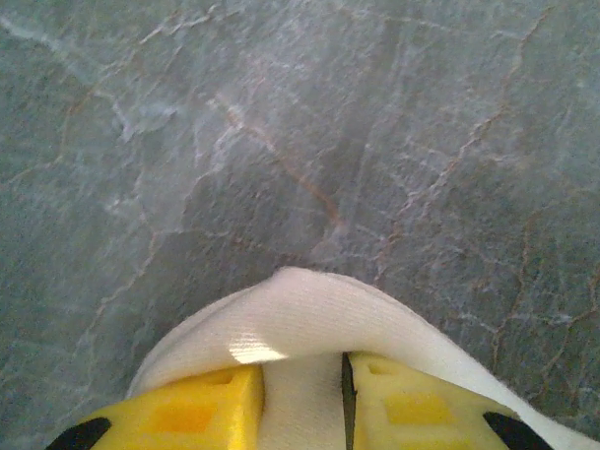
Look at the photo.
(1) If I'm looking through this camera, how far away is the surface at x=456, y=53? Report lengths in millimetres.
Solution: 101mm
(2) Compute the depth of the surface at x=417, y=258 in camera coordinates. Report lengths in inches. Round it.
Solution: 4in
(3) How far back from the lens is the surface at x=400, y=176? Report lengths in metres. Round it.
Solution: 0.10m
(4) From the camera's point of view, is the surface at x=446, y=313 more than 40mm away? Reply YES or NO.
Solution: YES
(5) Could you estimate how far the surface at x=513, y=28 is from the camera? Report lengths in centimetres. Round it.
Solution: 10cm
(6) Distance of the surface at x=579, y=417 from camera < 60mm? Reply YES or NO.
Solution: NO
